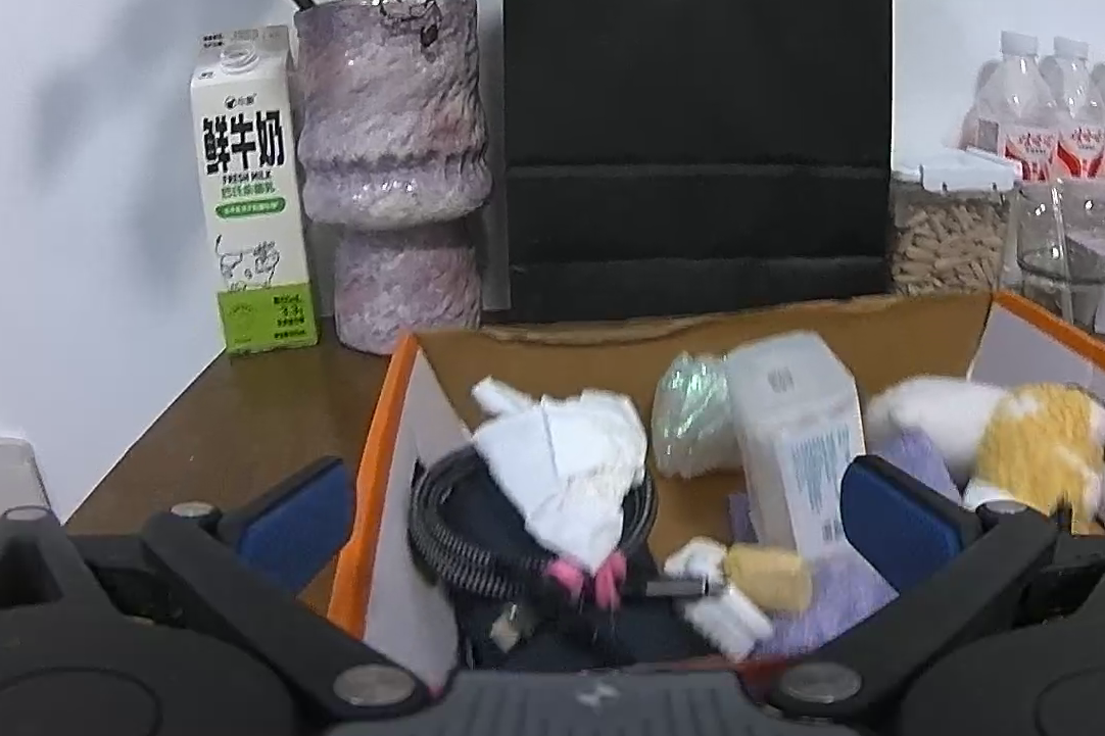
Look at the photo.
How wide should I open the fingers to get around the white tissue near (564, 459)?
4.7 centimetres
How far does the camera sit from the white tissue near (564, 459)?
24.2 centimetres
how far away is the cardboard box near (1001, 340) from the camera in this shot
38.8 centimetres
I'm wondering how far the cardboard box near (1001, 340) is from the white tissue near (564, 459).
28.1 centimetres
